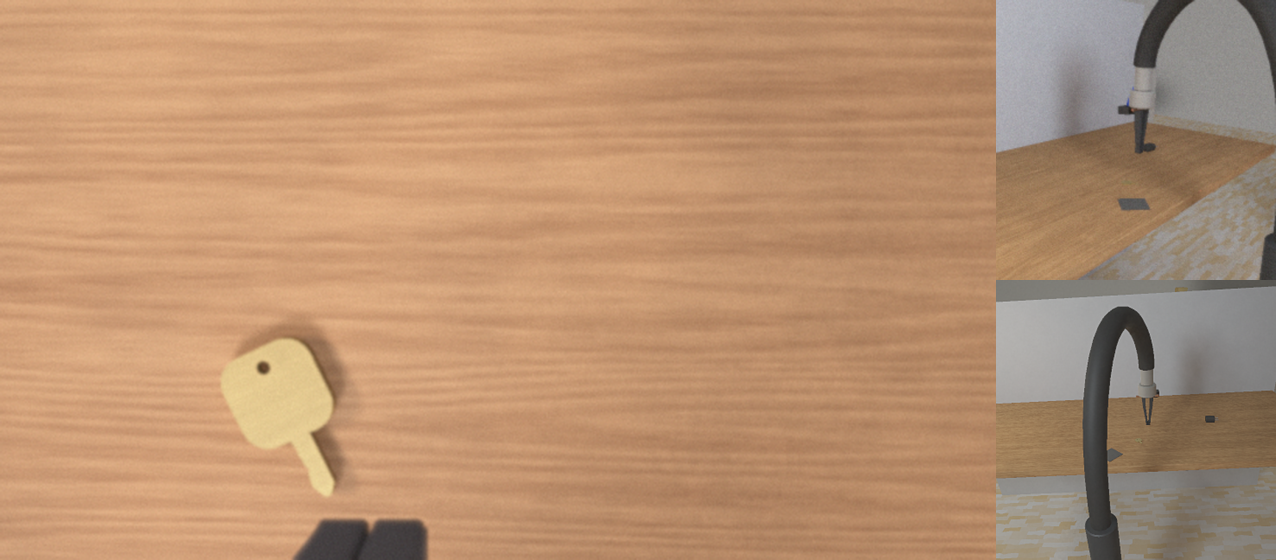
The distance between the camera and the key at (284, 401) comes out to 180 millimetres.
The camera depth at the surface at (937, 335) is 178 millimetres.
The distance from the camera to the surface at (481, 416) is 183 millimetres.
